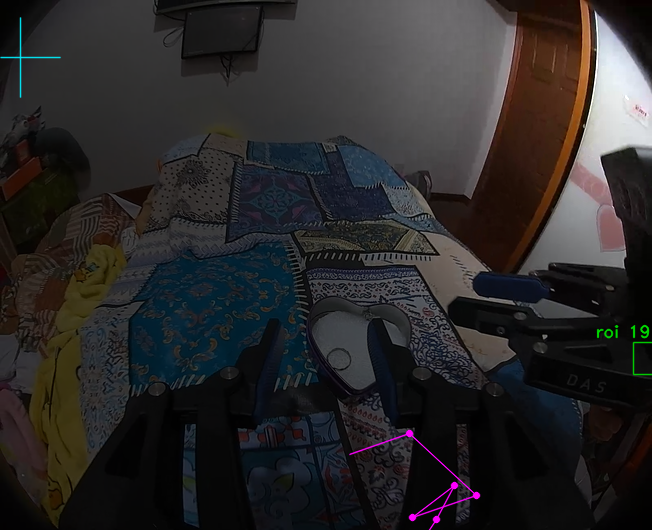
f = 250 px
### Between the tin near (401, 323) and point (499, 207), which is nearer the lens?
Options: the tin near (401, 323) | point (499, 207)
the tin near (401, 323)

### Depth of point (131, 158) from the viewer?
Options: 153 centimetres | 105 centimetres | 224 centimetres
105 centimetres

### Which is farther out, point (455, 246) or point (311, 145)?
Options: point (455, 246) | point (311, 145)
point (311, 145)

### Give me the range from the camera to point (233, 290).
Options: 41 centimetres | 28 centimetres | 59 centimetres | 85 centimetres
28 centimetres

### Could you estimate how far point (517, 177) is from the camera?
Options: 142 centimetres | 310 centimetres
142 centimetres

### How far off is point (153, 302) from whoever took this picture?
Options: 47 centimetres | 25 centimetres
25 centimetres

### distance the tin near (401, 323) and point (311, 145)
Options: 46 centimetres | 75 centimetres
75 centimetres

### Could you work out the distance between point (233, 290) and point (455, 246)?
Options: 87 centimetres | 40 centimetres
40 centimetres

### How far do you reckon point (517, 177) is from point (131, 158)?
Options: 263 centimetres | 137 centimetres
263 centimetres

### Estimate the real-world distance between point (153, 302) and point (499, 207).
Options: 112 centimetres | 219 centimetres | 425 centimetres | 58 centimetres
219 centimetres

